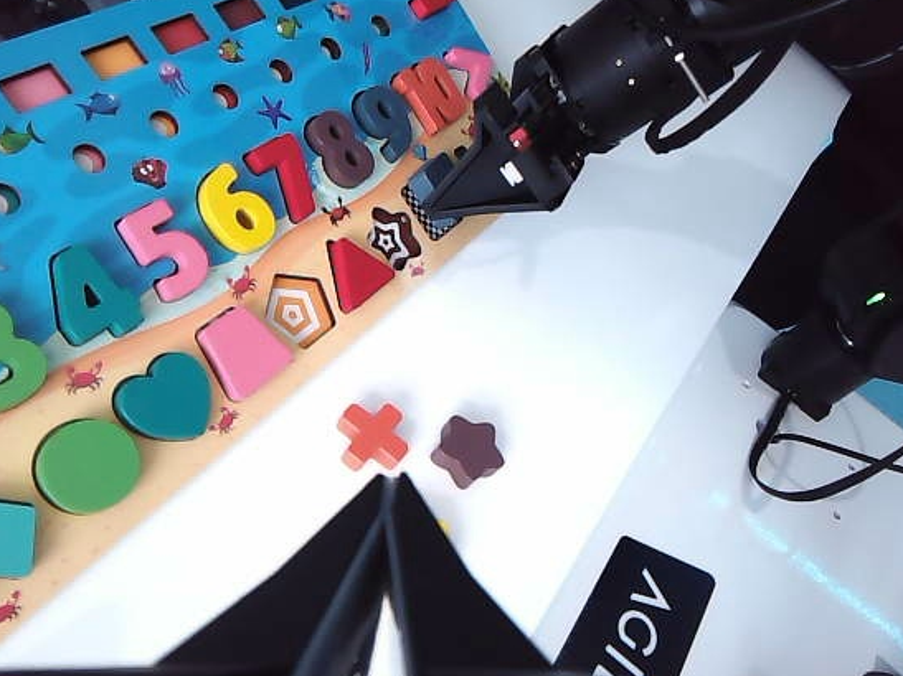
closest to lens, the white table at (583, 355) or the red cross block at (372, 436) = The red cross block
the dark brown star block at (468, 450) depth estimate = 40.6 cm
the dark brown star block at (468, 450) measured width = 3.8 cm
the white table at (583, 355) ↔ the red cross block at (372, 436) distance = 17.9 cm
